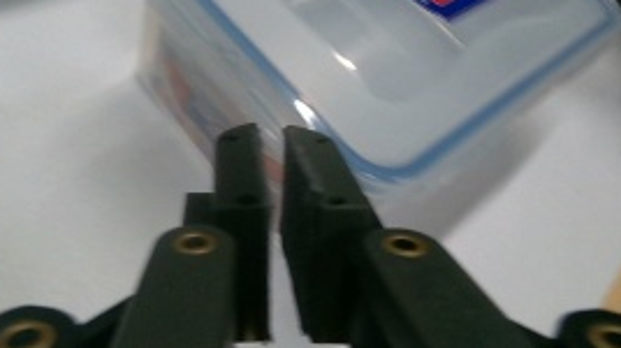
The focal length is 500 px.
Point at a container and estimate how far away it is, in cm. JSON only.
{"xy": [367, 22], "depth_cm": 17.6}
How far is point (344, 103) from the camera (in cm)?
15.6
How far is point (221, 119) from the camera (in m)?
0.181
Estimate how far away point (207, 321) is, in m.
0.062
